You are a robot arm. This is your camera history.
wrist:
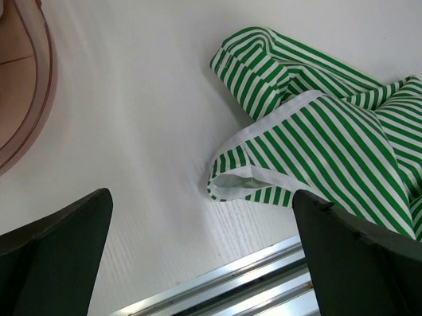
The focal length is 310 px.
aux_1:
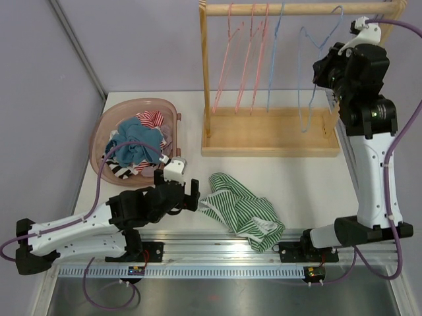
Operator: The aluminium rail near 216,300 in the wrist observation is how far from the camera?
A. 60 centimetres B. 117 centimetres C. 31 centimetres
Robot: C.
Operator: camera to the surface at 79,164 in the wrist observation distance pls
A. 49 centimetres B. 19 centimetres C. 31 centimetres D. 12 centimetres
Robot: C.
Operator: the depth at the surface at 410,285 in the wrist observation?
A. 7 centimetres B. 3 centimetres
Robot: A.
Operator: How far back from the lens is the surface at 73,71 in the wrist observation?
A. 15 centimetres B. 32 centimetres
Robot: B.
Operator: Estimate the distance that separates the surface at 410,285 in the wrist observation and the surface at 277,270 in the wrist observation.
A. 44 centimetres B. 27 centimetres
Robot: B.
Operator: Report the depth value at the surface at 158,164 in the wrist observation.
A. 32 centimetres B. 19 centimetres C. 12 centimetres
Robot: A.
